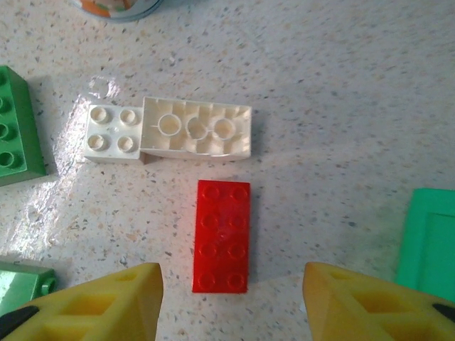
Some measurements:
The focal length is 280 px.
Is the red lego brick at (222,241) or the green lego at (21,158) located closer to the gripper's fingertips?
The red lego brick.
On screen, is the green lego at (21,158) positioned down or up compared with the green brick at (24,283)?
Up.
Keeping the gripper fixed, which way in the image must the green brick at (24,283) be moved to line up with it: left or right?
Right.
